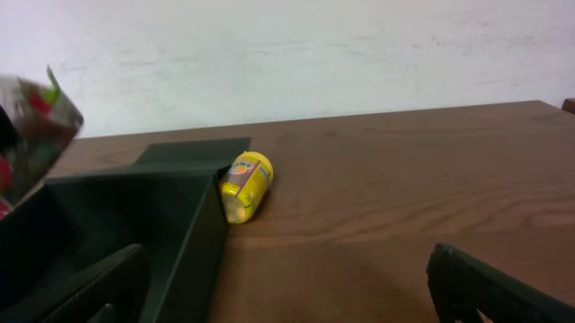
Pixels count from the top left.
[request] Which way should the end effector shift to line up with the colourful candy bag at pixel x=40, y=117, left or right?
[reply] Left
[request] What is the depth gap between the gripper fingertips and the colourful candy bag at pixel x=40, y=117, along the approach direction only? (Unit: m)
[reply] Around 0.129m
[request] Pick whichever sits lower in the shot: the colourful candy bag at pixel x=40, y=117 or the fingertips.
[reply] The fingertips
